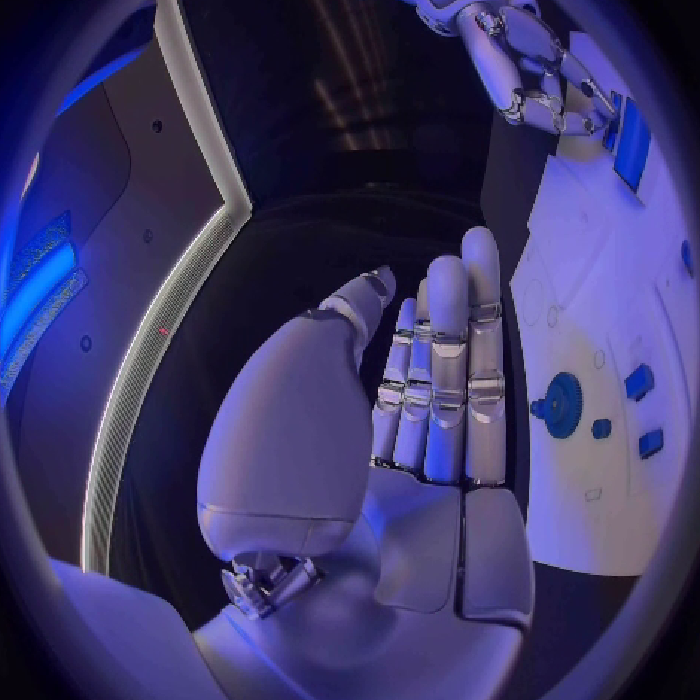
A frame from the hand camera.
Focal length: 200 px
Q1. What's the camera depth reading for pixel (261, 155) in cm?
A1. 106 cm.

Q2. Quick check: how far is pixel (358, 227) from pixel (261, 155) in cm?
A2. 91 cm.

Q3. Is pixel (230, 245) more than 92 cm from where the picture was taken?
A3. Yes.

